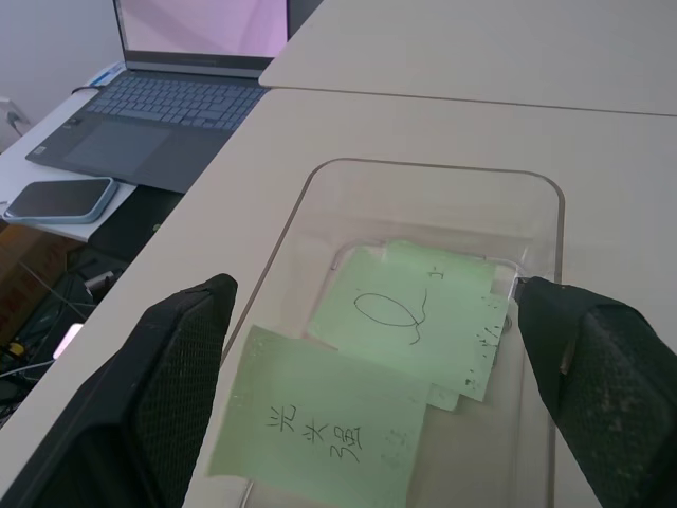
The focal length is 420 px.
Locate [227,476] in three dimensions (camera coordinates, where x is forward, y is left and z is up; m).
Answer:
(0.148, 0.039, -0.078)

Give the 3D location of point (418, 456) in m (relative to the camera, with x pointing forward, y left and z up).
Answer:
(0.148, -0.028, -0.070)

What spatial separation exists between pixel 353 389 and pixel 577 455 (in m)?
0.097

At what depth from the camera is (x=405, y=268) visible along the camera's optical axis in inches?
7.82

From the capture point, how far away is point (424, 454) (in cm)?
14.9

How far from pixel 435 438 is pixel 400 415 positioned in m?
0.014

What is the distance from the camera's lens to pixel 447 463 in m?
0.144

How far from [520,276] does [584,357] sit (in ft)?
0.411

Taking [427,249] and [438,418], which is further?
[427,249]

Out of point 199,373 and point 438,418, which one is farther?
point 438,418

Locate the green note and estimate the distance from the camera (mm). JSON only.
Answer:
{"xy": [316, 424], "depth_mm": 156}

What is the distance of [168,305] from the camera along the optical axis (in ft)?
0.253

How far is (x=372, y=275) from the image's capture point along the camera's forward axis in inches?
7.84

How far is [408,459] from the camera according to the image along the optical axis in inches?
5.79

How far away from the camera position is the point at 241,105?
524 millimetres

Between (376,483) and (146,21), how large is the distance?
688 millimetres

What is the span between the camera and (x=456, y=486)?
5.53 inches

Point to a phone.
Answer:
(59, 197)

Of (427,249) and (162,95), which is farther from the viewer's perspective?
(162,95)
